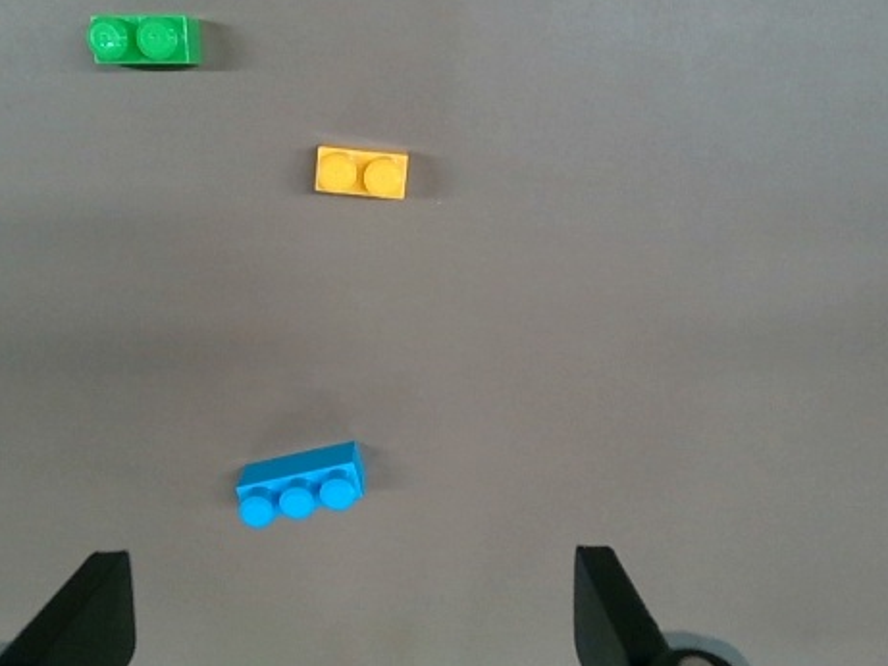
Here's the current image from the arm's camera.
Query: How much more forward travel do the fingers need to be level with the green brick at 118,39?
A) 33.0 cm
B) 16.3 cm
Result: A
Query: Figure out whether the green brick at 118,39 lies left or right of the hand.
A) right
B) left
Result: B
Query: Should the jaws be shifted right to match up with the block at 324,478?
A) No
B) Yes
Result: A
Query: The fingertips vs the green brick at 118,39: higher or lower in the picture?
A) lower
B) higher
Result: A
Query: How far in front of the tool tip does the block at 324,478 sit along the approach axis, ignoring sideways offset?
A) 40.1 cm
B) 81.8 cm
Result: A
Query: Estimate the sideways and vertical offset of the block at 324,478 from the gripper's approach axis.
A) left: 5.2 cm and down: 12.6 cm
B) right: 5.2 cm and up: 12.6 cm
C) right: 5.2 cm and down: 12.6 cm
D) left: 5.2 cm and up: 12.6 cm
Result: A
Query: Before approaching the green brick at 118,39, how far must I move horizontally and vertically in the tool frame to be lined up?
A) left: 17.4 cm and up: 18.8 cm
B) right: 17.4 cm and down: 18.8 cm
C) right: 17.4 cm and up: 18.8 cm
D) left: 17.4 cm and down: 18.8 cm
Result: A
